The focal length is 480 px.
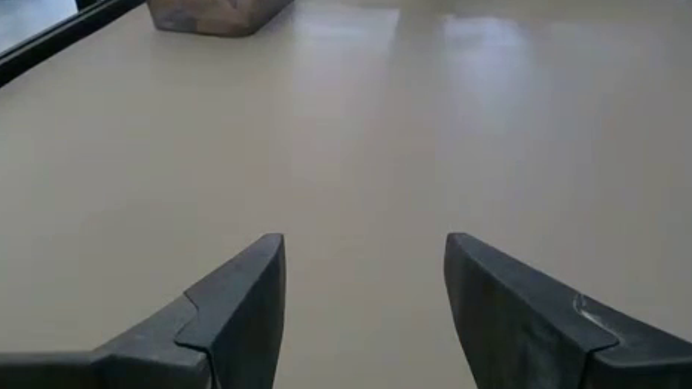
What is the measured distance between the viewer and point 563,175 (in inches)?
13.22

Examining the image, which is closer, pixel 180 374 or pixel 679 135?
pixel 180 374

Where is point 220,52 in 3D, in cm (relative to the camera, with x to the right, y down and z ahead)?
(-13.0, -14.7, 48.5)

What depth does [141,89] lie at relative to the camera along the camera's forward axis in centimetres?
41.8

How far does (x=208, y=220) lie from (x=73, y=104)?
0.20m

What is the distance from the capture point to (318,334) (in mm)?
229

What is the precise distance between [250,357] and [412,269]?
0.20m

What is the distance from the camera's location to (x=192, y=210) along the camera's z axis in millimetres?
294

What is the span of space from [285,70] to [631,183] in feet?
0.99

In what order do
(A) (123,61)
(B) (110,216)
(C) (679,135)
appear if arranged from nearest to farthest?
1. (B) (110,216)
2. (C) (679,135)
3. (A) (123,61)

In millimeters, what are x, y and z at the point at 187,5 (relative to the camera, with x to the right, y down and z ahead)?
(-171, -204, 501)

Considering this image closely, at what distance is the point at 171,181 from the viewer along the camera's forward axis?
315 mm

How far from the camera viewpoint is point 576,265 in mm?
271

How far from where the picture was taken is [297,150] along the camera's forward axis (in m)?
0.35

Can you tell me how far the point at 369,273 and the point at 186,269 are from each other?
0.10 m

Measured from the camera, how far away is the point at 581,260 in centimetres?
27.3

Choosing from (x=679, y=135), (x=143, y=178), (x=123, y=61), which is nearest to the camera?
(x=143, y=178)

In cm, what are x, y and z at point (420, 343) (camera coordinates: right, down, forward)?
(3.4, 6.9, 22.7)

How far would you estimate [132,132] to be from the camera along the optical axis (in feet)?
1.19

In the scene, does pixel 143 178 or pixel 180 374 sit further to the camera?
pixel 143 178

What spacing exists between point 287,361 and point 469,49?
0.40m

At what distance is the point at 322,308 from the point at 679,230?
22.0 centimetres
